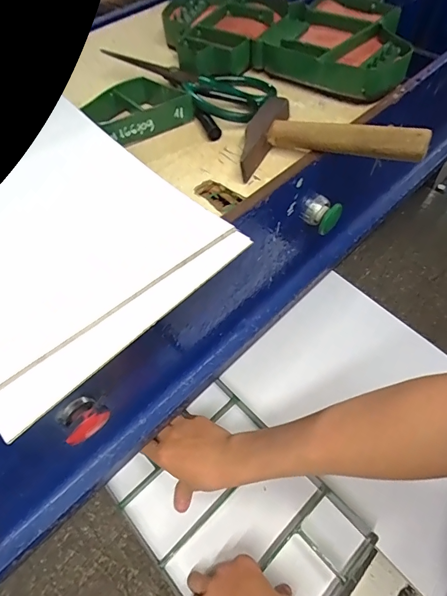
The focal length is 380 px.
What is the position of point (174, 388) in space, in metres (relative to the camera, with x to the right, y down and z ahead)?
(-0.058, 0.106, 0.447)

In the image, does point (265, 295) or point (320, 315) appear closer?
point (265, 295)

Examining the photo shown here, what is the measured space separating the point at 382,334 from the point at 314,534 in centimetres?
31.8

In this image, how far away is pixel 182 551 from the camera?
1.479 ft

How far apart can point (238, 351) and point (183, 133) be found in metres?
0.265

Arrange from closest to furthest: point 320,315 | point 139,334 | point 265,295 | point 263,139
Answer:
point 139,334 → point 263,139 → point 265,295 → point 320,315

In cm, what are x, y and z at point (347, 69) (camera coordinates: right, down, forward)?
(12.8, -23.6, 39.4)

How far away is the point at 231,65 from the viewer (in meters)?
0.453

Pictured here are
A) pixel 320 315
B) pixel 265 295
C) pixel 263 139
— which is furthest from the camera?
pixel 320 315

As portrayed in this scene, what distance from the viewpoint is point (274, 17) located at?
49.4 cm

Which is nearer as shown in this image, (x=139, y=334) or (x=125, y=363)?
(x=139, y=334)

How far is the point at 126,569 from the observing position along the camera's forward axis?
0.462 metres

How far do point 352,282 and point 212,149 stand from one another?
38.9 cm

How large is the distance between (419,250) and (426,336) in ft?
0.605

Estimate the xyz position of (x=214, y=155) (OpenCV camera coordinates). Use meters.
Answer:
(-0.010, -0.148, 0.396)

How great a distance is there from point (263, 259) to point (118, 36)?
361 mm

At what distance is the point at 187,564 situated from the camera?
0.444m

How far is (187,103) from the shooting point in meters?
0.409

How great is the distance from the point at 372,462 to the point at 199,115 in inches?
15.08

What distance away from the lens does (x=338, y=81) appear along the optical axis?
412 mm

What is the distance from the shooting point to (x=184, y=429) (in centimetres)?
45.7

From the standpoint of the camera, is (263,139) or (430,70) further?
(430,70)

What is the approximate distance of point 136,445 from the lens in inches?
16.75
